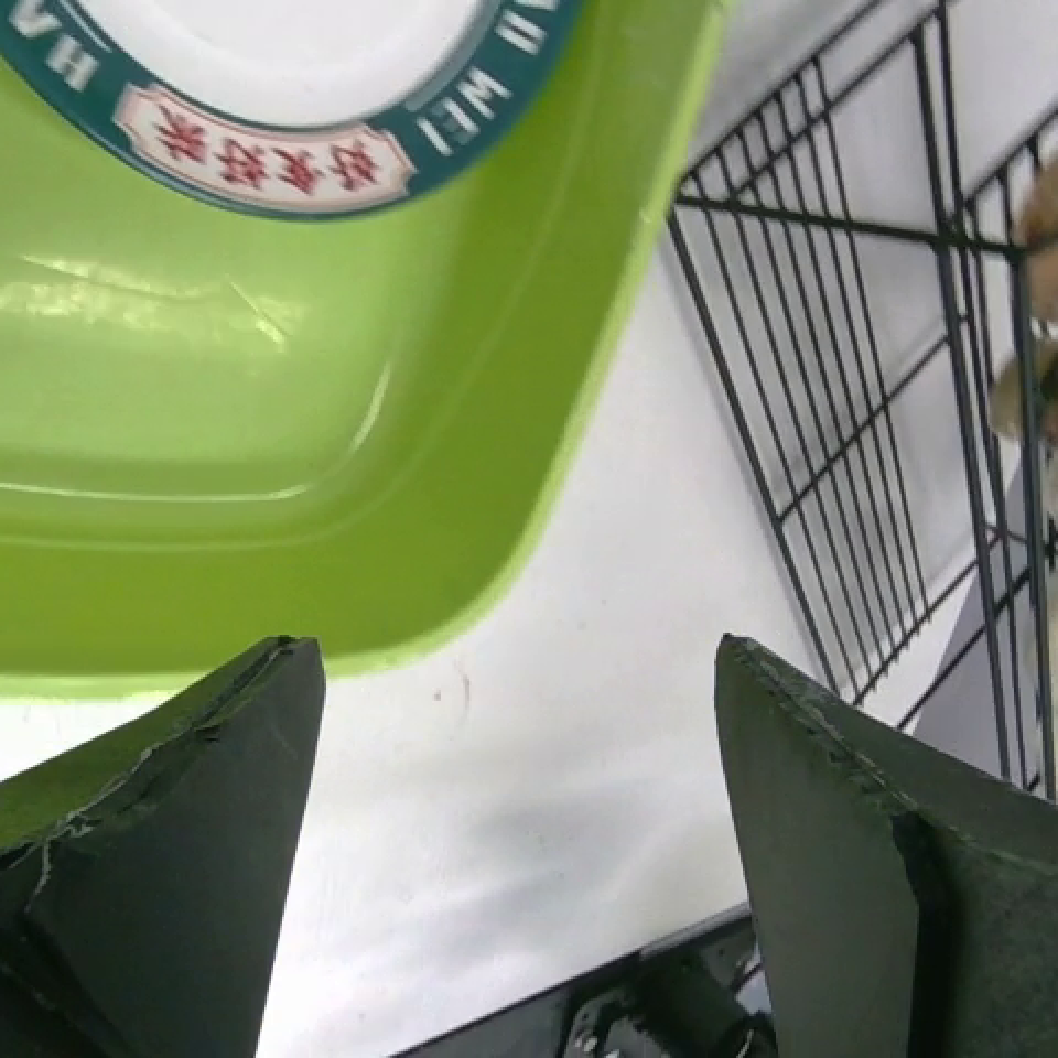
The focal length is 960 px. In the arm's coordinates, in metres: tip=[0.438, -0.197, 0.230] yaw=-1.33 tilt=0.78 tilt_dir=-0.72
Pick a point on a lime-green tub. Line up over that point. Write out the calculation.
Lime-green tub: pixel (40, 428)
Going straight down, the gripper lands at: (98, 361)
Gap right in the image ≈ -0.020 m
Gap up in the image ≈ -0.018 m
Image right, in the arm's axes = (cos(yaw), sin(yaw)) = (cos(-1.33), sin(-1.33)) = (0.238, -0.971)
Image up, in the arm's axes = (-sin(yaw), cos(yaw)) = (0.971, 0.238)
Move = gap right * image right + gap up * image up = -0.020 * (0.238, -0.971) + (-0.018) * (0.971, 0.238) = (-0.022, 0.015) m
New position = tip + move = (0.438, -0.197) + (-0.022, 0.015) = (0.416, -0.182) m
Length of the move = sqrt((-0.022)^2 + 0.015^2) = 0.027 m
Lined up already (within 0.02 m)? 0.027 >= 0.02, so no
